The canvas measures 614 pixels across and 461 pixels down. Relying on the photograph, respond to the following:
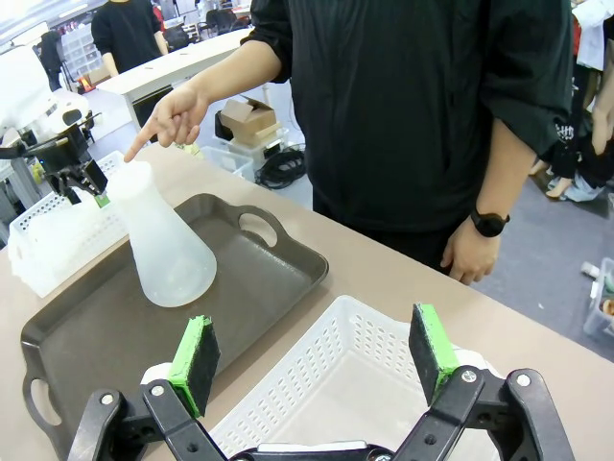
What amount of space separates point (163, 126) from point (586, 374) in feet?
2.06

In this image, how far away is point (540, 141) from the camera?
336 mm

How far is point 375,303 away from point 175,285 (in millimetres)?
239

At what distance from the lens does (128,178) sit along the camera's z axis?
32.5cm

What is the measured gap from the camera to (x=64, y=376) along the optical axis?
0.35 m

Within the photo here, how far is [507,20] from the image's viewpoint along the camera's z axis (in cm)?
28.6

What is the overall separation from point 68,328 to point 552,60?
714 mm

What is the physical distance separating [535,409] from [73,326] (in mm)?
531

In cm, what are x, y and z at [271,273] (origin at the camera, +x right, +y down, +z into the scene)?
(-4.6, 4.4, 44.2)

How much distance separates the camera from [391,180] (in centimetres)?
47.3

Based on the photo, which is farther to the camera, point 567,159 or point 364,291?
point 567,159

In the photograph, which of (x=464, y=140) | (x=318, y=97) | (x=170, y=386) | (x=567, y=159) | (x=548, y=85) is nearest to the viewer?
(x=170, y=386)

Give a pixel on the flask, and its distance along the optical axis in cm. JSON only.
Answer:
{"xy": [169, 240], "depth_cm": 37.1}

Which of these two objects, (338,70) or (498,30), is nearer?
(498,30)

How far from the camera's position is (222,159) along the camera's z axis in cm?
228.2

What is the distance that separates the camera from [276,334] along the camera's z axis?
0.38 m

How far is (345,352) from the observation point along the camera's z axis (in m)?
0.34

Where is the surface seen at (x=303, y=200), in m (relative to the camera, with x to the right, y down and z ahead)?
(-0.025, -0.221, 1.970)
